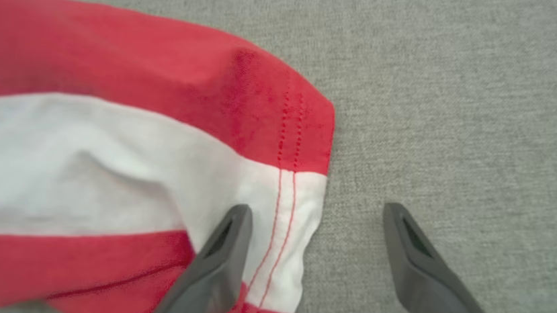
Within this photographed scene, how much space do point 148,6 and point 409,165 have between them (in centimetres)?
15.1

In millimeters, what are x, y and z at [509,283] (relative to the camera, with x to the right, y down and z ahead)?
(67, 36, 87)

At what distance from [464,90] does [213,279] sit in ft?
0.359

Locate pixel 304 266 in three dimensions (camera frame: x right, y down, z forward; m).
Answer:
(0.008, 0.034, 0.100)

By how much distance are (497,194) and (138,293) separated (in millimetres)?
121

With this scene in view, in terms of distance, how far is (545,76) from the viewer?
11.8cm

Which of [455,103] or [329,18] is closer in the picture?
[455,103]

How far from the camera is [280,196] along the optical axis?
110 mm

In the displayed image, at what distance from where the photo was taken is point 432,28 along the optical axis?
0.139m

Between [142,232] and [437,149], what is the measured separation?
0.105 metres

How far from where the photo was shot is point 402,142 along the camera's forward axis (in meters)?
0.114

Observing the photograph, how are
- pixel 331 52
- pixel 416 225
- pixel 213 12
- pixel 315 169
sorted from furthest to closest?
pixel 213 12
pixel 331 52
pixel 315 169
pixel 416 225

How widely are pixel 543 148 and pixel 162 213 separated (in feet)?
0.429

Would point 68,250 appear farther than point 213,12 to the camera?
No

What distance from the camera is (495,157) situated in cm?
10.5

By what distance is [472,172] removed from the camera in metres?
0.104

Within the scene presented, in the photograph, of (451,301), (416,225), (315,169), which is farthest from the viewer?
(315,169)

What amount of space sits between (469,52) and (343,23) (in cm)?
5.4

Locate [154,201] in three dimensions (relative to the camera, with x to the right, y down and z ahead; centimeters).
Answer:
(-4.2, 1.6, 11.5)

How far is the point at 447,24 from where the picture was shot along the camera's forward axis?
0.456ft

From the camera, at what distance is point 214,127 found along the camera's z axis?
0.117 meters

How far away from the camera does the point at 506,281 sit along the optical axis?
0.087 metres
